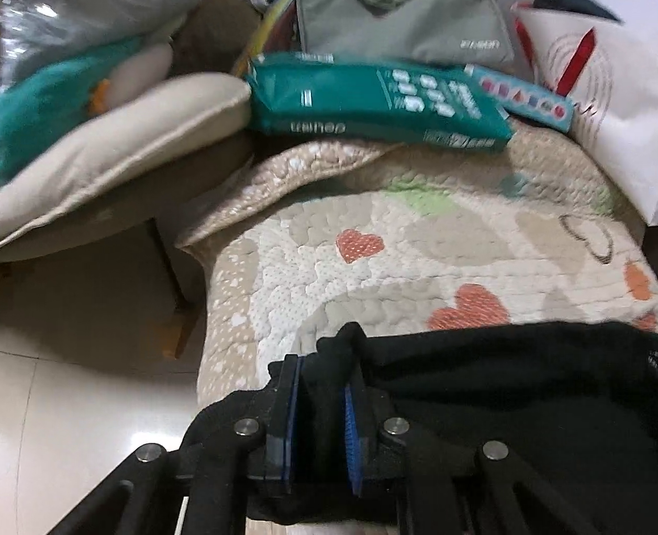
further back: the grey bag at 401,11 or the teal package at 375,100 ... grey bag
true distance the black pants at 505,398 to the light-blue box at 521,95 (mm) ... 507
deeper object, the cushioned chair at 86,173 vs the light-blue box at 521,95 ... light-blue box
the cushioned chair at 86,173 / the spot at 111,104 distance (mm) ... 131
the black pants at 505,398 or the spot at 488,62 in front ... black pants at 505,398
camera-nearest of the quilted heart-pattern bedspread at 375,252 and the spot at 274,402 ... spot at 274,402
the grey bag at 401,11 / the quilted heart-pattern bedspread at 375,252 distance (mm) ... 472
